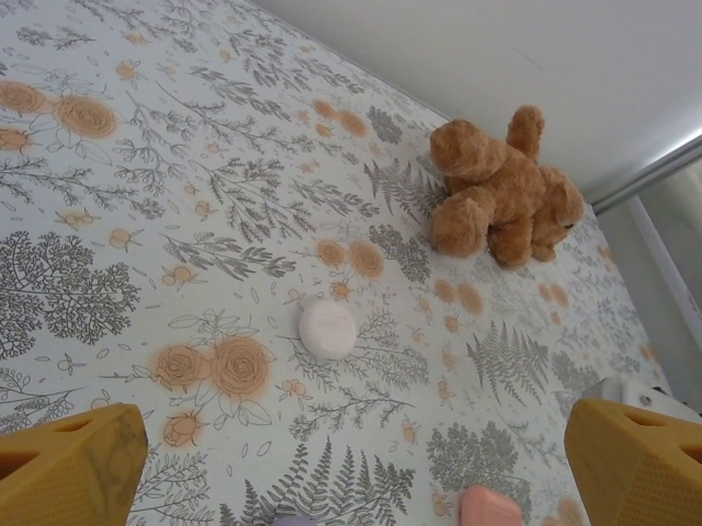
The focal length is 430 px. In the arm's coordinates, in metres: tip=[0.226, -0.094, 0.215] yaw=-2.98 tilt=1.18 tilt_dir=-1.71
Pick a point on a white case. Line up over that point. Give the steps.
White case: pixel (327, 329)
Going straight down, the gripper lands at: (138, 517)
Error right in the picture: about 0.099 m
Error up in the picture: about 0.132 m
Picture right, in the arm's axes = (cos(yaw), sin(yaw)) = (cos(-2.98), sin(-2.98)) = (-0.987, -0.161)
Picture up, in the arm's axes = (-sin(yaw), cos(yaw)) = (0.161, -0.987)
Move = error right * picture right + error up * picture up = 0.099 * (-0.987, -0.161) + 0.132 * (0.161, -0.987) = (-0.076, -0.146) m
New position = tip + move = (0.226, -0.094) + (-0.076, -0.146) = (0.150, -0.240) m
Length of the move = sqrt((-0.076)^2 + (-0.146)^2) = 0.165 m
Already lined up (within 0.02 m)? 0.165 >= 0.02, so no
